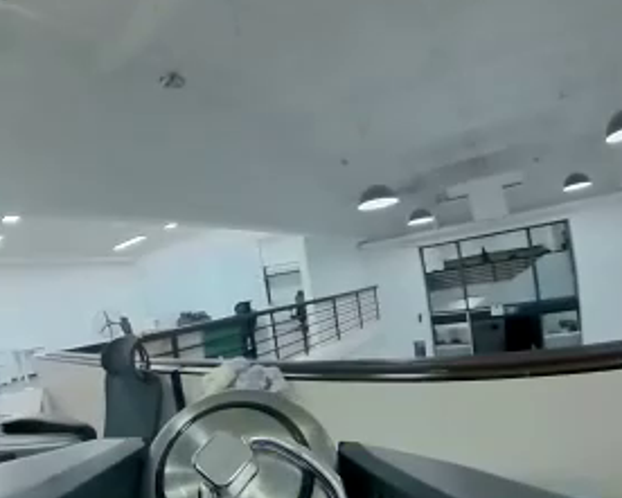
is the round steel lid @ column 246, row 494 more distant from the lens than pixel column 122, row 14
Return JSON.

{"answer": false}

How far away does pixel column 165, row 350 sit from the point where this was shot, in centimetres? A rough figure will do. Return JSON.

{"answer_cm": 297}

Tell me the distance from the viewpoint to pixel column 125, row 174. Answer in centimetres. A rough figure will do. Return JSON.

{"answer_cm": 297}

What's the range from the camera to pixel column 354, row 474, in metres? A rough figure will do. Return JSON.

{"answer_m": 0.09}

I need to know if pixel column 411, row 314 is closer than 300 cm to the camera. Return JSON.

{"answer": false}

